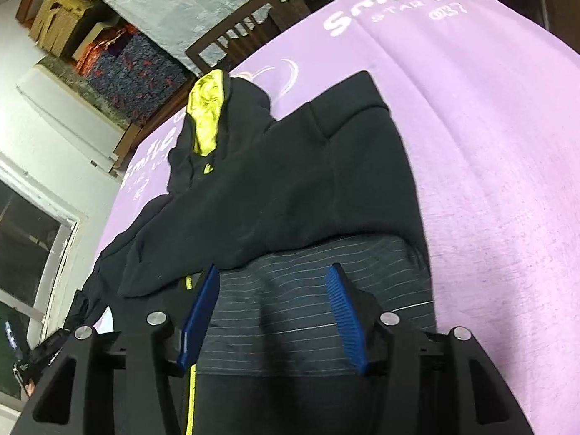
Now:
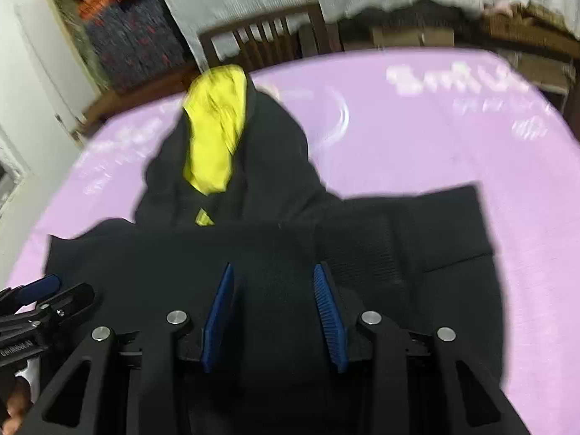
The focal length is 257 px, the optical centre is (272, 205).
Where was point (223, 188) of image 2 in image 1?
[215, 146]
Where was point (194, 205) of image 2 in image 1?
[202, 164]
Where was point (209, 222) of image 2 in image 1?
[210, 169]
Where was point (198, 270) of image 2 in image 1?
[204, 193]
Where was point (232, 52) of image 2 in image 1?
[220, 56]
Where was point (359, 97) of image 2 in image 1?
[305, 53]
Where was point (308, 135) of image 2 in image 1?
[270, 94]
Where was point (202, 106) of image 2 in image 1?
[198, 104]
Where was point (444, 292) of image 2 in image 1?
[342, 142]
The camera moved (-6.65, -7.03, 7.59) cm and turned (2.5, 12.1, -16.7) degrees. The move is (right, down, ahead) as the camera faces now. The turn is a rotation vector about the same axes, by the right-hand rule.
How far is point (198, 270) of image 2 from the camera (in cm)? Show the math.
In image 1: (204, 193)
Lens distortion: small
Without the rotation = (204, 193) rotated by (-2.5, -12.1, 16.7) degrees = (148, 175)
Parallax in y = 175 - 270 = -95 px
Pixels from centre = 175 - 205 = -30 px
Depth = (focal length × move down - pixels from centre × move ahead) / parallax = (257 × (-7.03) - (-30) × 7.59) / (-95) = (-1806.71 - (-227.7)) / (-95) = -1579.01 / (-95) = 16.6 cm
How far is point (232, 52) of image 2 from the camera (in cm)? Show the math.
In image 1: (220, 56)
Lens distortion: too large to triangulate
Depth ≈ 80.4 cm
